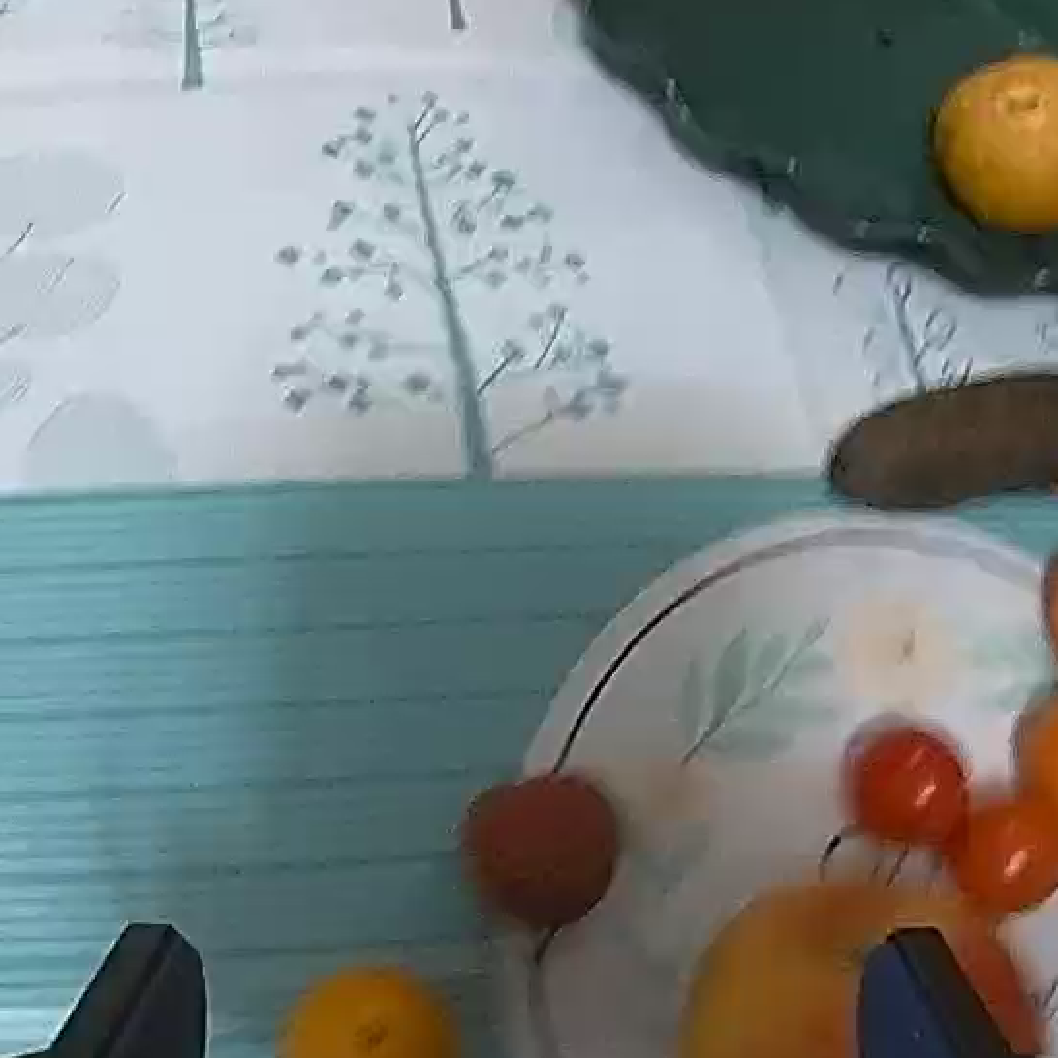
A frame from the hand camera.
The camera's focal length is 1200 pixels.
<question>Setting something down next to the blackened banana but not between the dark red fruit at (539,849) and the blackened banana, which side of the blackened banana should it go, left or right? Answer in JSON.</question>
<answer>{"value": "right"}</answer>
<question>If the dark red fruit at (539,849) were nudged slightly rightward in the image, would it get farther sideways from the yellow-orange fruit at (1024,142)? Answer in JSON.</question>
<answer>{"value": "no"}</answer>
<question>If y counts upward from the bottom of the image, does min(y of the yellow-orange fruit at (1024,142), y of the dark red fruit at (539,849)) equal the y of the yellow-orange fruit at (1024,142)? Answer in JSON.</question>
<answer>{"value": "no"}</answer>
